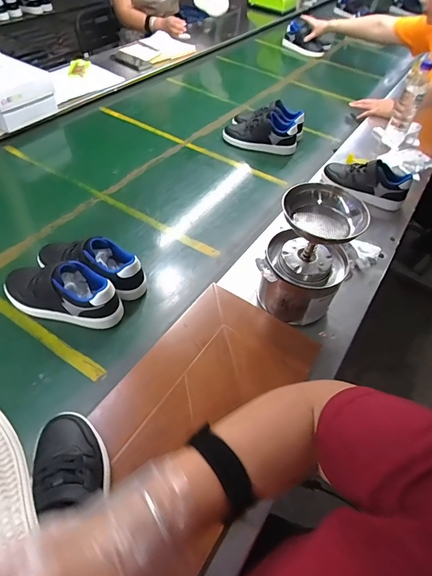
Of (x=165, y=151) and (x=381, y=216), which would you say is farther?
(x=165, y=151)

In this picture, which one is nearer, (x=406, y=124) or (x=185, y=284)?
(x=185, y=284)

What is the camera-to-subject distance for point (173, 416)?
524 millimetres

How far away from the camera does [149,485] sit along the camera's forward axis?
266 millimetres

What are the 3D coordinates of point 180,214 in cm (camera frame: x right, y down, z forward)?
(-8.8, -18.4, 89.3)

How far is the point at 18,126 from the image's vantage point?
104.6cm

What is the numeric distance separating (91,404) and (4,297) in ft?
0.887

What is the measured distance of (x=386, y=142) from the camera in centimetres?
126.2

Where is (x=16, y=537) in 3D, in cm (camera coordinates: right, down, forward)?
(-14.4, 18.0, 25.8)

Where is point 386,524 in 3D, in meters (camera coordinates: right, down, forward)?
(0.102, 0.142, 0.215)

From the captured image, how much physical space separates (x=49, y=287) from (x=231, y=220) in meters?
0.469

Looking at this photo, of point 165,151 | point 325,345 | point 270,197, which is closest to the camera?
point 325,345

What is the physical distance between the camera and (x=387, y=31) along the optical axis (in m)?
1.715

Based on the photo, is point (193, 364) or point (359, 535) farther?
point (193, 364)

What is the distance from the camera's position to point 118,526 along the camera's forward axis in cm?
24.0

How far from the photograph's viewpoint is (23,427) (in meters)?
0.538

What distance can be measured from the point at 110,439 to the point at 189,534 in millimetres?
283

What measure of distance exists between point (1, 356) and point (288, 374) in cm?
51.2

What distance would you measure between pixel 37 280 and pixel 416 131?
1242mm

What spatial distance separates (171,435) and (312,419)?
10.94 inches

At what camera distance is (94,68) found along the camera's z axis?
1.386 meters

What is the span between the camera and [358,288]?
72.0 centimetres

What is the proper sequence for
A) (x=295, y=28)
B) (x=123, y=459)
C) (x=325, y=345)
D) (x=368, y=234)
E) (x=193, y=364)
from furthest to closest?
(x=295, y=28) → (x=368, y=234) → (x=325, y=345) → (x=193, y=364) → (x=123, y=459)
